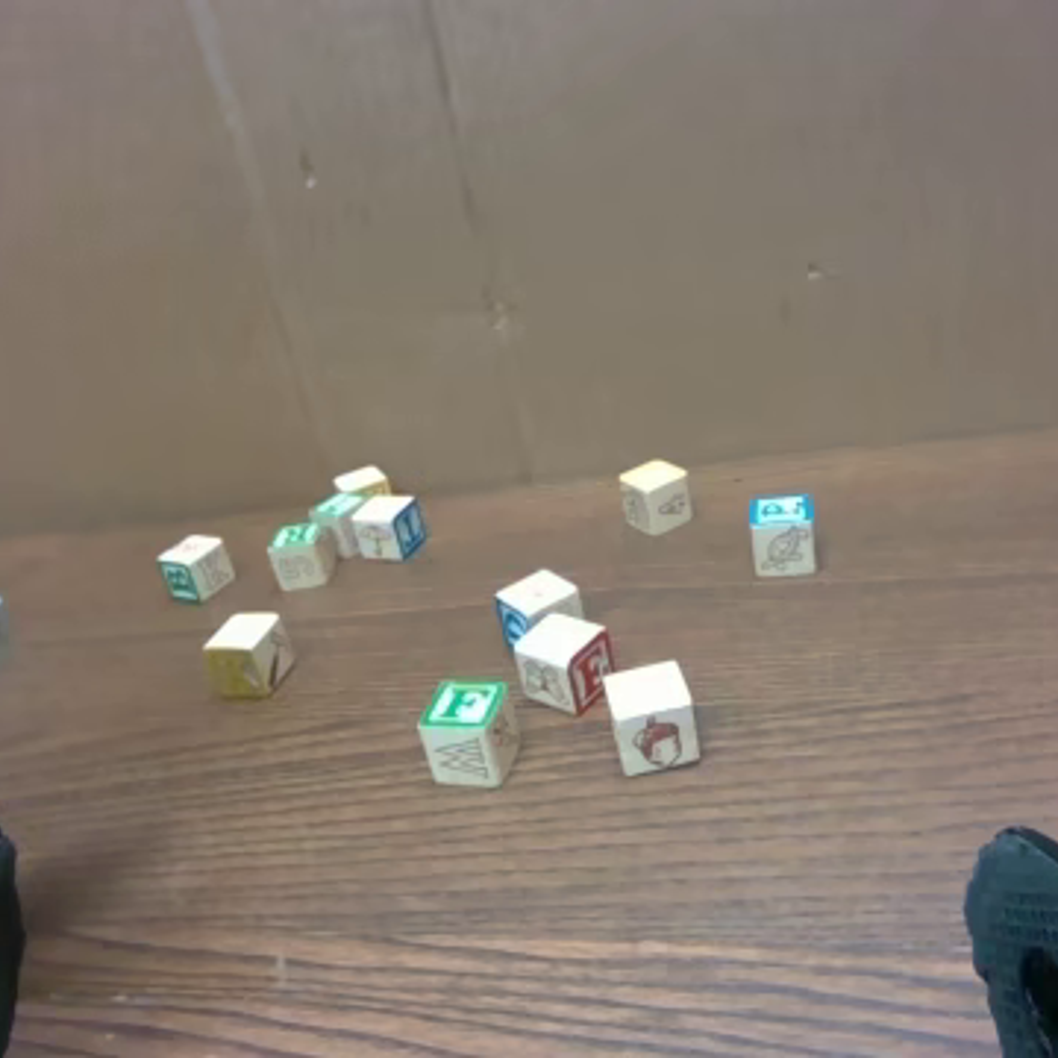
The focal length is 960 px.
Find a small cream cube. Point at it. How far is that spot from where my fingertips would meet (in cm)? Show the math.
Where the fingertips would meet: pixel (515, 875), depth ≈ 9.5 cm
Small cream cube: pixel (653, 486), depth ≈ 54.1 cm
Forward = object depth − fingertip depth = 54.1 − 9.5 = 44.6 cm
Right of the fingertips ≈ 7.7 cm
Down from the fingertips ≈ -5.7 cm
Distance = √(forward² + right² + down²) = √(44.6² + 7.7² + (-5.7)²) = 45.6 cm
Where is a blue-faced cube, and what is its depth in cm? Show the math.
Location: (777, 512)
Edges: (780, 498), (785, 574)
Apparent size = √((785 − 780)² + (574 − 498)²) = 76 px
Real size ≈ 3.8 cm
Depth = focal length × real size / apparent size = 960 × 3.8 / 76 = 48.0 cm
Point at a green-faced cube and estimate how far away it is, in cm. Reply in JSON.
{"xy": [195, 562], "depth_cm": 58.2}
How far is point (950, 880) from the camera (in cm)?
30.2
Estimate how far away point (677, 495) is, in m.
0.546
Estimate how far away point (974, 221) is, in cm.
53.2
